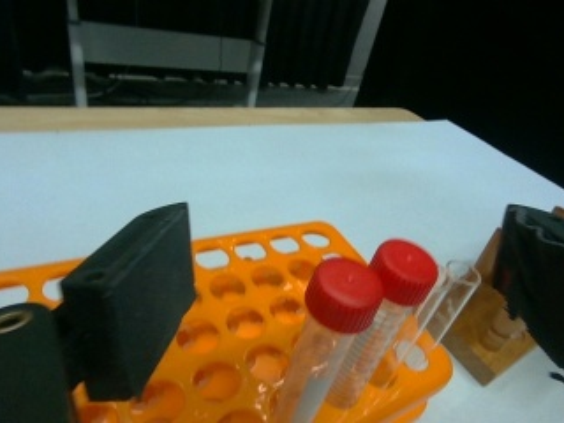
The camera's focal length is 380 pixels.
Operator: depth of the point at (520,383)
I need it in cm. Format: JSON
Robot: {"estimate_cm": 23.8}
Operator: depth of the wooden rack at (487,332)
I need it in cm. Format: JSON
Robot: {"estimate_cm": 23.6}
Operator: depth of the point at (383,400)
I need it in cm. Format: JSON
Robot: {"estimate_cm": 15.8}
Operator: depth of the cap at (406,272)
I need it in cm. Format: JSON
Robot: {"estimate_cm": 11.4}
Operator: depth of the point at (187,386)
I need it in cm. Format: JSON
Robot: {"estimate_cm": 14.9}
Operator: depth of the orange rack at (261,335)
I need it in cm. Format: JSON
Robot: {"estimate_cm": 17.5}
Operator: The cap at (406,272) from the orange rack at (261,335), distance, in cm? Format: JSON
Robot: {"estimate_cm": 8.6}
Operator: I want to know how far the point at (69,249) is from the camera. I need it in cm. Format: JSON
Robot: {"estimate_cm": 25.6}
